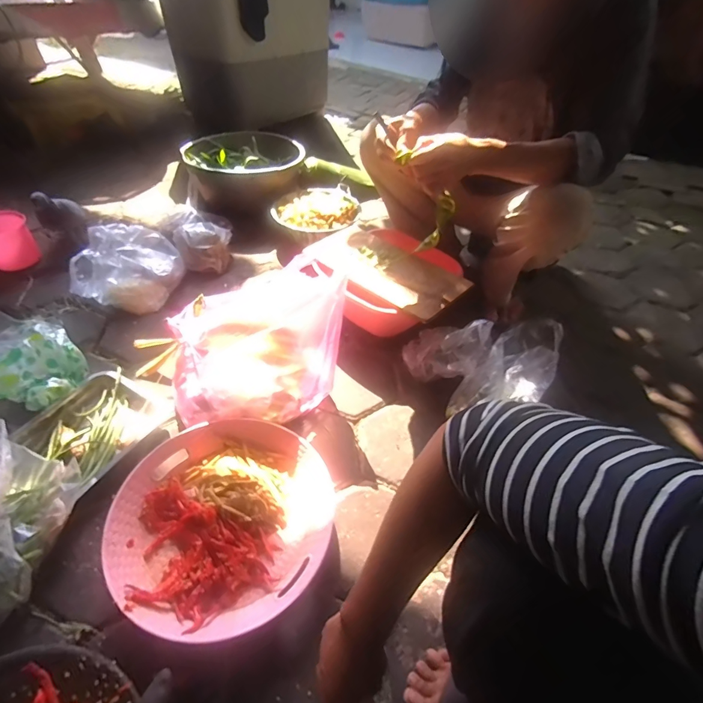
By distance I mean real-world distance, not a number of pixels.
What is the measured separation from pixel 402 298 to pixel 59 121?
1620 millimetres

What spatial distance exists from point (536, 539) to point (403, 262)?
2.676 ft

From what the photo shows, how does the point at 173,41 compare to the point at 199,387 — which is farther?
the point at 173,41

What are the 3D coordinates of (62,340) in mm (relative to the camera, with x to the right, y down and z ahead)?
(-601, -22, 815)

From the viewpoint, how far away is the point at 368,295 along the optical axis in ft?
2.83

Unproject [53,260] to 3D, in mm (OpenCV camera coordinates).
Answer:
(-820, -250, 1076)

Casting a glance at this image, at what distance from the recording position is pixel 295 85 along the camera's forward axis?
1797mm

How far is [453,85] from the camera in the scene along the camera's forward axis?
1094mm

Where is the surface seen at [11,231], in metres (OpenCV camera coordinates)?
(-0.905, -0.319, 1.041)

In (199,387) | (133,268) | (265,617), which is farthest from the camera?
(133,268)

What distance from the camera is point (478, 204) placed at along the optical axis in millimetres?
1051

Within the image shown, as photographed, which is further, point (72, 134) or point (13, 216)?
point (72, 134)

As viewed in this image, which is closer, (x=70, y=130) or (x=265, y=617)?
(x=265, y=617)

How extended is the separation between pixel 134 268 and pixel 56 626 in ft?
2.49

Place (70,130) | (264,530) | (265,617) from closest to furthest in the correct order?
1. (265,617)
2. (264,530)
3. (70,130)

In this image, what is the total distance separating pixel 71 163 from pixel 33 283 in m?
0.85

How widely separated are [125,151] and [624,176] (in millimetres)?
2244

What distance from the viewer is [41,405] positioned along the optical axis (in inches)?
29.43

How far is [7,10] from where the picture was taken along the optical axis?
3.883 ft

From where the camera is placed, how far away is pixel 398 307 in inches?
33.14

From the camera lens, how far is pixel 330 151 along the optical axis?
5.914 feet

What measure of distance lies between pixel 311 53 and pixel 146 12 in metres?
0.65

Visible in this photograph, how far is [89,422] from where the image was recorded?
2.499ft
